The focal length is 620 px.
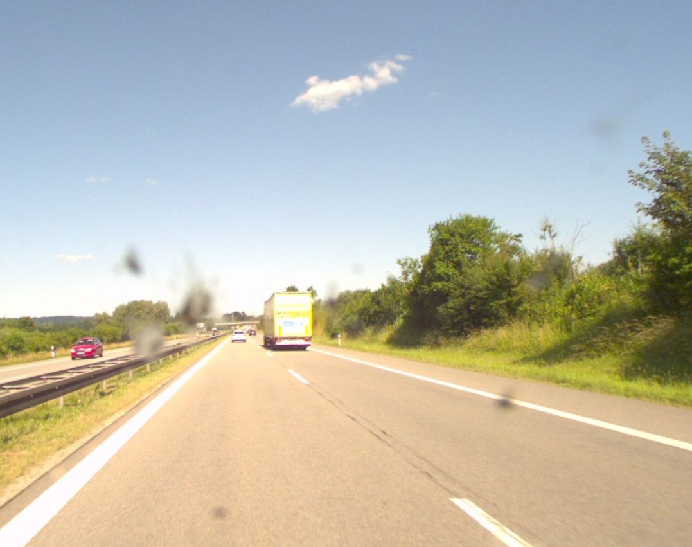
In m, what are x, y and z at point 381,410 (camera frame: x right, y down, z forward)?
(0.54, 2.47, 11.53)

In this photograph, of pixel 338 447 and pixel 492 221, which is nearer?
pixel 338 447

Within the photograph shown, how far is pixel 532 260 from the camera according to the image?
3078cm

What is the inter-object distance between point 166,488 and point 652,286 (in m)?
19.0

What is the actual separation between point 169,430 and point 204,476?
3020mm

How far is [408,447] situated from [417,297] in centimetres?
3562

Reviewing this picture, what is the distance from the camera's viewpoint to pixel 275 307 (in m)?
41.0

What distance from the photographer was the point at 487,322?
1344 inches

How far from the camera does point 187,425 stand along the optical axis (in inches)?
373

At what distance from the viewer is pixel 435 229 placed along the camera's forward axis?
128ft

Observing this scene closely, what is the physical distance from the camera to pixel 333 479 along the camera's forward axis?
6.16m

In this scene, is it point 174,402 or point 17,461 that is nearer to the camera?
point 17,461

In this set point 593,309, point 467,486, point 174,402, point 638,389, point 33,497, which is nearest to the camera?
point 33,497

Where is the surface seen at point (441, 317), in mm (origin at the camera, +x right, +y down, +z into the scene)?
(5700, 2952, 42200)

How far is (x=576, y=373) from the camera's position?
19.0m

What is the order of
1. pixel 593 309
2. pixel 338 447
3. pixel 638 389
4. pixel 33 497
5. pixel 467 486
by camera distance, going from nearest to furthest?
pixel 33 497
pixel 467 486
pixel 338 447
pixel 638 389
pixel 593 309

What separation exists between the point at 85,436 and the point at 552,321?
23.1 metres

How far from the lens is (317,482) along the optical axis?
606cm

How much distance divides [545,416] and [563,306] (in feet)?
58.6

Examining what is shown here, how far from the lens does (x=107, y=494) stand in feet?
17.4

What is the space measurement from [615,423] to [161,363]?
65.7 feet

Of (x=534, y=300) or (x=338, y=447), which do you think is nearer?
(x=338, y=447)

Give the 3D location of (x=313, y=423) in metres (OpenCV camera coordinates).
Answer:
(-0.58, 2.35, 9.77)
